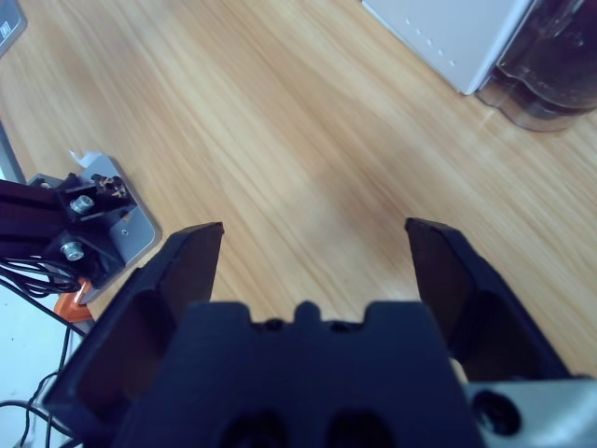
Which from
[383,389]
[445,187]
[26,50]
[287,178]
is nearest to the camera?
[383,389]

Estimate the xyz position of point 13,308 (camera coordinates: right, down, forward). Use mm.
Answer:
(-325, 79, 296)

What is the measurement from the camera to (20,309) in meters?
0.29

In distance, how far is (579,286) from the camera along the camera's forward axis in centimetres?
18.8

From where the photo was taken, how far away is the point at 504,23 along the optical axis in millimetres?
143

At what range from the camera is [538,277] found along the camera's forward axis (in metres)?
0.19

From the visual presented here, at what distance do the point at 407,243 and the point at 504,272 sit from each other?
0.07 meters

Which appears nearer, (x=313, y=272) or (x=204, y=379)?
(x=204, y=379)

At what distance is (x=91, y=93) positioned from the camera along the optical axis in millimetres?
291

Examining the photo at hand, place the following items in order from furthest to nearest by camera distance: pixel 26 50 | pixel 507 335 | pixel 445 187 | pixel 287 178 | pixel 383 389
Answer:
1. pixel 26 50
2. pixel 287 178
3. pixel 445 187
4. pixel 507 335
5. pixel 383 389

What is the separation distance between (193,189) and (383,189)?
170 millimetres

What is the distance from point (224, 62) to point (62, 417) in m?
0.29

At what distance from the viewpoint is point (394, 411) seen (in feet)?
0.13

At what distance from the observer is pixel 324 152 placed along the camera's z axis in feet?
0.77

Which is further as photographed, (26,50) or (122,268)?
(26,50)

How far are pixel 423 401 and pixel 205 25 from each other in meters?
0.34

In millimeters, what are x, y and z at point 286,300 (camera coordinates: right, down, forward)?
(-16, 52, 230)

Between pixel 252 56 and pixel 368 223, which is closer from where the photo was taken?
pixel 368 223

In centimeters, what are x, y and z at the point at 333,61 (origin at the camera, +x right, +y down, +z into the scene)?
(2.3, -15.2, 23.9)

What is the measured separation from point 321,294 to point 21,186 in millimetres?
243

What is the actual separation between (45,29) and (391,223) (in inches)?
18.42

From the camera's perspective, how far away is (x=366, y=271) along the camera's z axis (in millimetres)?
219

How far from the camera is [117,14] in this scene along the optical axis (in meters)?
0.29
